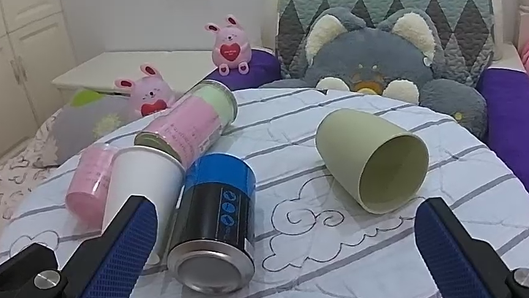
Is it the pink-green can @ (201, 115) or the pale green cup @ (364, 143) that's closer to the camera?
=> pale green cup
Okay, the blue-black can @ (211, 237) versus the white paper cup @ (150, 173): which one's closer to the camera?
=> blue-black can
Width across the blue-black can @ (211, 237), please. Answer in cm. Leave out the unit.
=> 6.0
